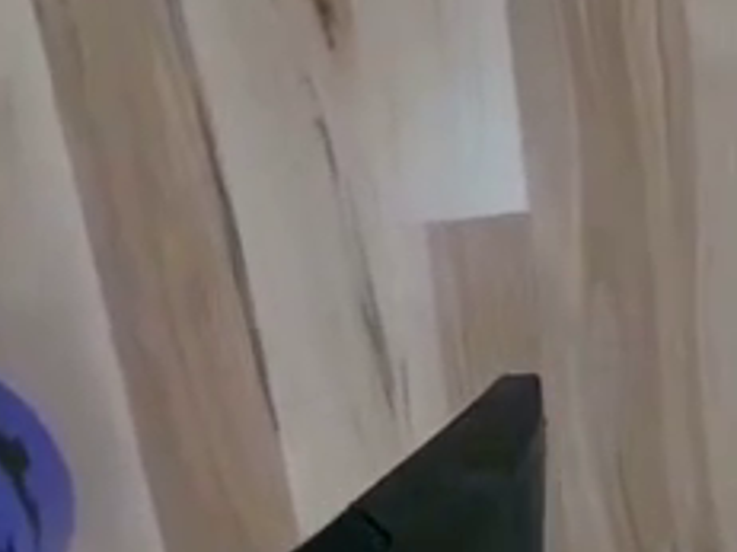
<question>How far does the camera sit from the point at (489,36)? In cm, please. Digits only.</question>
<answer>30.3</answer>
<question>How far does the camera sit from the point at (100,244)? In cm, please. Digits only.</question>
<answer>33.5</answer>
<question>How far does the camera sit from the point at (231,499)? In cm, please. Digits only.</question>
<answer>35.8</answer>
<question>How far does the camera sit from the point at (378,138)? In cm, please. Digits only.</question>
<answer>31.6</answer>
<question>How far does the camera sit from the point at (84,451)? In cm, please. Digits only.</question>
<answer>35.8</answer>
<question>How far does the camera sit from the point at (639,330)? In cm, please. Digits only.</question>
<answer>32.7</answer>
